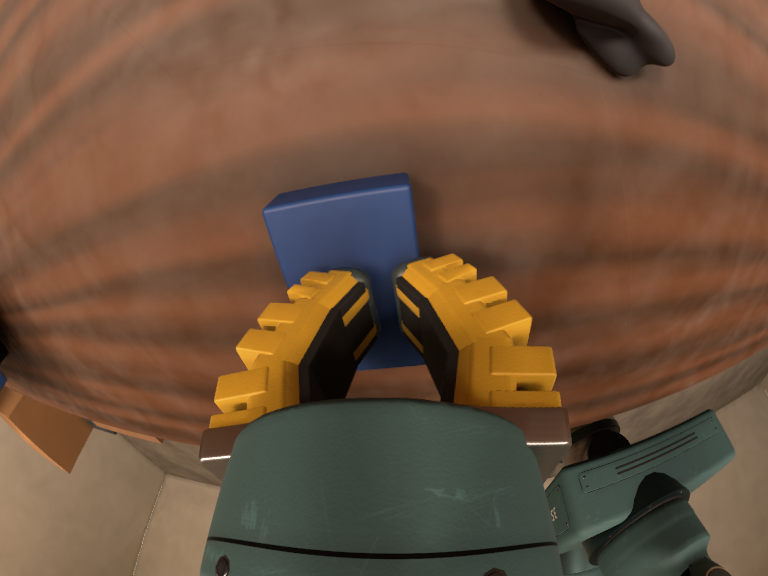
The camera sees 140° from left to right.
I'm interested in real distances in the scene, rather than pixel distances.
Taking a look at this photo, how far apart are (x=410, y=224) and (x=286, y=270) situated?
52 millimetres

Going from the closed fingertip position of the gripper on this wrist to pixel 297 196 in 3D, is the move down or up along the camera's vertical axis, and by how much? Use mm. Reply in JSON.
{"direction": "up", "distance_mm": 43}

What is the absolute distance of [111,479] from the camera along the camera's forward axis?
200.6 cm

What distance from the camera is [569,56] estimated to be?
0.086 metres

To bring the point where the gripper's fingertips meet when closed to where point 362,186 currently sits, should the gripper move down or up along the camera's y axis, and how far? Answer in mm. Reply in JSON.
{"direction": "up", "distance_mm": 45}

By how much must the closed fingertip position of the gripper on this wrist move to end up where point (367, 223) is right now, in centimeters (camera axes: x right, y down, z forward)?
(-0.7, -3.2, -0.8)

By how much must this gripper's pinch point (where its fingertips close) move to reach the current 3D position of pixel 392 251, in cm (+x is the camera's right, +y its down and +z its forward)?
(0.3, -2.2, -0.2)

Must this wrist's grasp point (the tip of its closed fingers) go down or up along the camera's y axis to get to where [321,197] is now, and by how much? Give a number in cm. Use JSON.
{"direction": "up", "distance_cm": 4.1}

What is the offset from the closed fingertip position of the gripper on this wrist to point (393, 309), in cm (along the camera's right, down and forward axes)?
(0.3, 0.0, 1.4)

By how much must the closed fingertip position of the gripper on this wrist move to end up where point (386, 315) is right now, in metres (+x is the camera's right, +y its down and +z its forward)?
(0.000, 0.003, 0.015)

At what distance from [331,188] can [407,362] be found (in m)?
0.088

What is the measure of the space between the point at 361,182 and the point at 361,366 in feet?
0.289

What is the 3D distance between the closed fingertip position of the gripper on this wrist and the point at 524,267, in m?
0.075

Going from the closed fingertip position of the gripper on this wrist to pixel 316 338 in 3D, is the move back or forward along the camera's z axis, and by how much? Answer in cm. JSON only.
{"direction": "back", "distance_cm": 2.9}

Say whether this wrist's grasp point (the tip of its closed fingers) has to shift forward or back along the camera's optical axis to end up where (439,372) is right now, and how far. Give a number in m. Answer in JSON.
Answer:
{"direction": "back", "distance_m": 0.027}

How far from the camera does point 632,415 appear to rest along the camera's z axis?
1809 millimetres

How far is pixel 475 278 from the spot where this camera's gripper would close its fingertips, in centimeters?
3.6

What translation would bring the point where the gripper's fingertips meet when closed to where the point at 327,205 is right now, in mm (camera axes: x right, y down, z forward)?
(-21, -38, -12)

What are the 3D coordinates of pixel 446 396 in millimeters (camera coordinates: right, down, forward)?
(14, 24, 66)

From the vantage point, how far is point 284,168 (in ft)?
0.389
